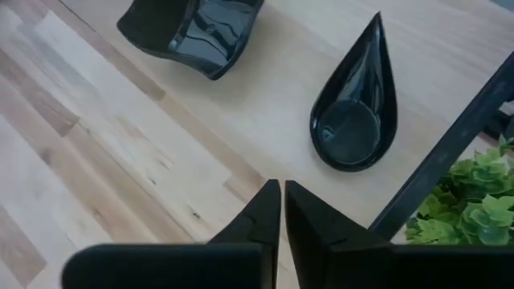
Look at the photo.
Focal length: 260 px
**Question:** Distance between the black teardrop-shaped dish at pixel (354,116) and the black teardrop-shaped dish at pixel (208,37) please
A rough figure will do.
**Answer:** 0.12 m

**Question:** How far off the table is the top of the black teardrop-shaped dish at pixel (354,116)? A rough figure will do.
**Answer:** 0.18 m

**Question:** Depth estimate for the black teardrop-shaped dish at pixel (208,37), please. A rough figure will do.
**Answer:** 0.19 m

